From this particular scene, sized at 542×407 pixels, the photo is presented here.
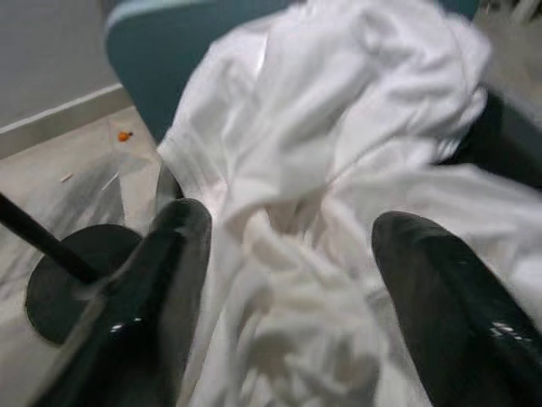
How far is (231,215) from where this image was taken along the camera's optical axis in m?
0.20

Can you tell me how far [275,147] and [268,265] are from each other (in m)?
0.07

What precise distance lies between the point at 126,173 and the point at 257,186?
0.95 metres

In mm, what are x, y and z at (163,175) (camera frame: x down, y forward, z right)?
(-22, 276, -88)

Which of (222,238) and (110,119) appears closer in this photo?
(222,238)

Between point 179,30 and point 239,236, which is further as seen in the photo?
point 179,30

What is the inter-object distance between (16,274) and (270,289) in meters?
0.99

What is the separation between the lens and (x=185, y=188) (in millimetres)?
252

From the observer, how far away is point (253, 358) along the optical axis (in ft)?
0.52

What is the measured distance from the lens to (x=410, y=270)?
8.1 cm

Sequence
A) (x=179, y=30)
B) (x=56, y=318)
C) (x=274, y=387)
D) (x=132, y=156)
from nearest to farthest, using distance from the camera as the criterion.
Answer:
(x=274, y=387)
(x=179, y=30)
(x=56, y=318)
(x=132, y=156)

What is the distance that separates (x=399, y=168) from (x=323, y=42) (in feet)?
0.41

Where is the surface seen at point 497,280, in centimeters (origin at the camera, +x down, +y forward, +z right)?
(1.5, 6.5, 4.3)

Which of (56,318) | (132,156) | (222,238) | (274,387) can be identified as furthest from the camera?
(132,156)

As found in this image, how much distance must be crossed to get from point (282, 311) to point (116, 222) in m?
0.90

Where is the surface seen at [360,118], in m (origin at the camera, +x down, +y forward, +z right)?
(-0.059, 0.239, 0.062)

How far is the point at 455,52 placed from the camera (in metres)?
0.27

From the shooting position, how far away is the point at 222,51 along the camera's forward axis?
0.936 feet

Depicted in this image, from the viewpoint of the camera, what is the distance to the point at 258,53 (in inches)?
11.07

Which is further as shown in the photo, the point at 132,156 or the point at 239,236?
the point at 132,156

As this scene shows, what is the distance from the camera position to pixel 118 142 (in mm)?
1108

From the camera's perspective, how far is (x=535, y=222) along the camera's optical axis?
0.529 ft
